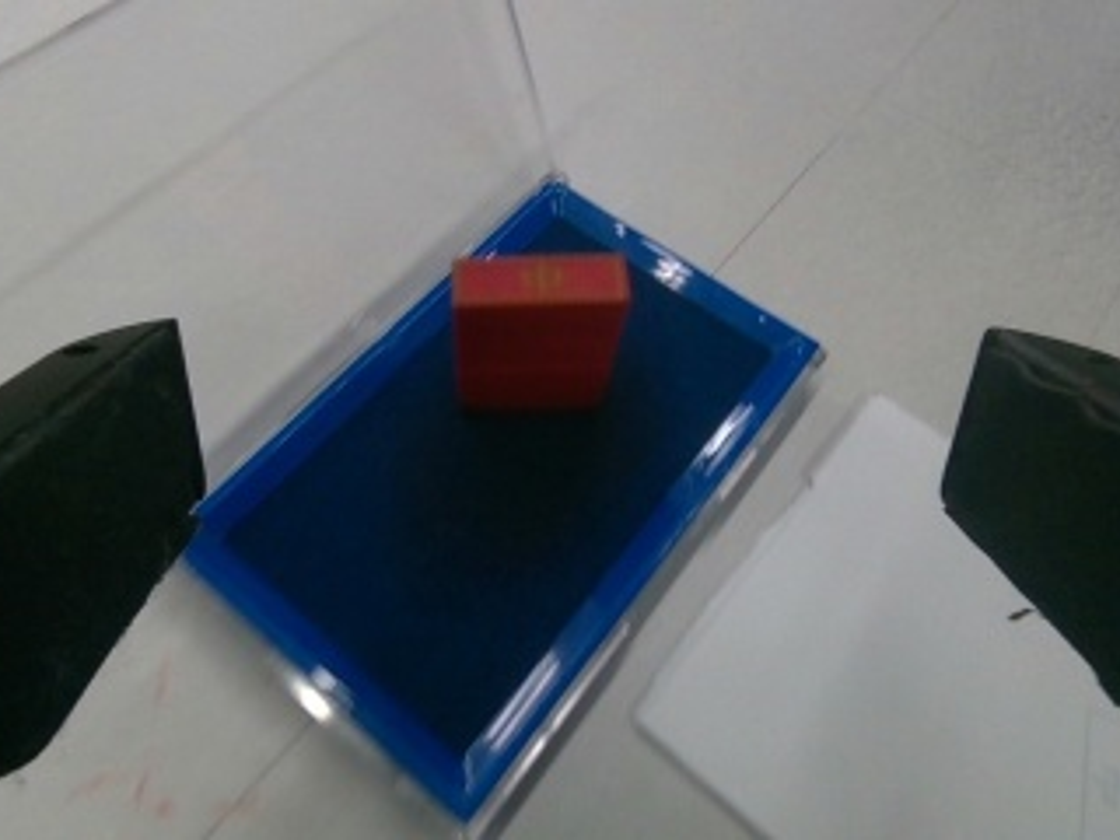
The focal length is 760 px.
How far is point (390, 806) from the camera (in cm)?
14.9
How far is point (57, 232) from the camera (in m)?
0.211
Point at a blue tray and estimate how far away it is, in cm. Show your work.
Location: (435, 544)
Opposite edges: (358, 361), (642, 584)
Span in the image = sqrt((642 - 358)^2 + (584 - 361)^2) = 361 px
True span: about 8.0 cm
Distance from the camera = focal length * true span / span in the image = 760 * 8.0 / 361 = 16.8 cm
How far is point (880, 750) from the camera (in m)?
0.156
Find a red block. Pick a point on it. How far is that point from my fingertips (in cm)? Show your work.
Where the fingertips would meet: at (555, 387), depth: about 10.8 cm
Red block: at (540, 306), depth: about 13.8 cm
Forward = object depth - fingertip depth = 13.8 - 10.8 = 3.0 cm
Right of the fingertips: about -0.1 cm
Down from the fingertips: about -1.6 cm
Straight-line distance = sqrt(forward^2 + right^2 + down^2) = sqrt(3.0^2 + (-0.1)^2 + (-1.6)^2) = 3.4 cm
